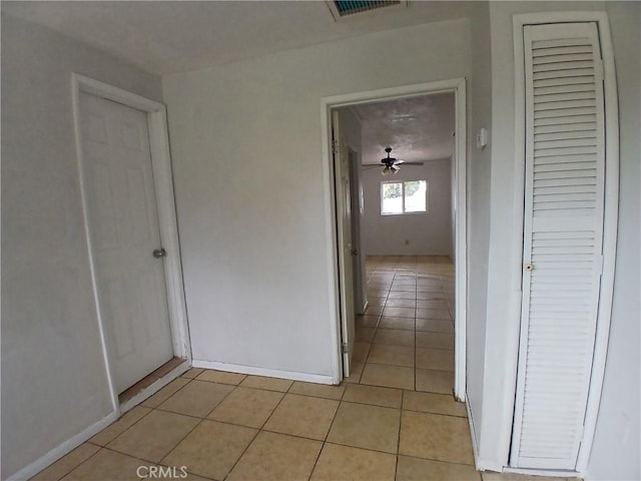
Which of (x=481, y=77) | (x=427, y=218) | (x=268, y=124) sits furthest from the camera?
(x=427, y=218)

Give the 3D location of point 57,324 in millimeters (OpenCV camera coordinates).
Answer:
(-1476, 470, 1659)

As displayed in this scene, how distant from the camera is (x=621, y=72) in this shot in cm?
116

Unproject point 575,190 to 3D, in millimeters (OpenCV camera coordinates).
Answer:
(1055, -205, 1224)

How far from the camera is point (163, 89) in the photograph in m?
2.34

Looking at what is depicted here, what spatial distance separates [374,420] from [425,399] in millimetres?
426

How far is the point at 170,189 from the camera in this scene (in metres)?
2.39

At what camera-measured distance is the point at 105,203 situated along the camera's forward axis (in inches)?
79.6

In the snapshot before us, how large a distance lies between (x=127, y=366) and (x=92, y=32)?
218 cm

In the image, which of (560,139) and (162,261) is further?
(162,261)

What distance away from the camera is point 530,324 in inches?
51.9

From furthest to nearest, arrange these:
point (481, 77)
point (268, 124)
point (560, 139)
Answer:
point (268, 124), point (481, 77), point (560, 139)

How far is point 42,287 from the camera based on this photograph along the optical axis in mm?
1595

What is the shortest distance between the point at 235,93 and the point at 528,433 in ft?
8.80

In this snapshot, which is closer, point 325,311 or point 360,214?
point 325,311

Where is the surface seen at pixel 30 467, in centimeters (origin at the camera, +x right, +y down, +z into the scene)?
(-149, 117, 152)

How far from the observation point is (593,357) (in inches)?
50.8

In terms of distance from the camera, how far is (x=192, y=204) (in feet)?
7.86

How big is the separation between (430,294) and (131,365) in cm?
374

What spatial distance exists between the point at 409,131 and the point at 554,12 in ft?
10.6

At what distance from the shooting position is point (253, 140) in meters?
2.18

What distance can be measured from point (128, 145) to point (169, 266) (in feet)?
3.18
